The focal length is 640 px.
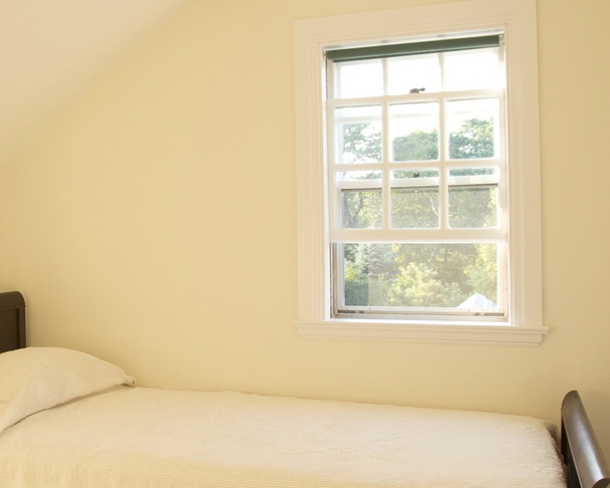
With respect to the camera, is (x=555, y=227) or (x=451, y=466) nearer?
(x=451, y=466)

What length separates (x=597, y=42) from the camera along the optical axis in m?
2.42

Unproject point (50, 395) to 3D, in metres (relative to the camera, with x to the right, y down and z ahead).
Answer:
(-1.01, 0.60, 2.59)

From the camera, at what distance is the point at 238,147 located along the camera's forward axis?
2.91 metres

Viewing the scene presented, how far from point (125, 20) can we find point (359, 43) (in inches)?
40.8

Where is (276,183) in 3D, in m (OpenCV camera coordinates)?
(-0.12, -0.27, 2.85)

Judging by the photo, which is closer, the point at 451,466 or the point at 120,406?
the point at 451,466

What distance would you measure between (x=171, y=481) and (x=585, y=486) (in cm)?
119

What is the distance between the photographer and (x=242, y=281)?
2.91m

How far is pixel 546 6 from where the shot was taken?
2.47m

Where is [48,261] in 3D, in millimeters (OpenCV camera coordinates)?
(-1266, 84, 3220)

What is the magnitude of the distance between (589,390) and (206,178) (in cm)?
186

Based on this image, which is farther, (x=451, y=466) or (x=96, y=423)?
(x=96, y=423)

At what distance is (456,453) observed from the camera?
201 cm

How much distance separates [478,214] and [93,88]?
6.28 ft

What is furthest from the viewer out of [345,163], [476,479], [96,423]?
[345,163]

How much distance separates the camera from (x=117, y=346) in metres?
3.11

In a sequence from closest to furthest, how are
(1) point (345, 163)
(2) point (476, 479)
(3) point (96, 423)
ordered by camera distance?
(2) point (476, 479), (3) point (96, 423), (1) point (345, 163)

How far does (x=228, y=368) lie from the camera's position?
293 cm

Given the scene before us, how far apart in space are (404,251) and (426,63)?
83 cm

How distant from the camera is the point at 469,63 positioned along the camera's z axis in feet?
8.85

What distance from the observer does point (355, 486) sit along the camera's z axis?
1833 mm

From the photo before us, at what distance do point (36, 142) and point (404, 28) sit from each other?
1.89m
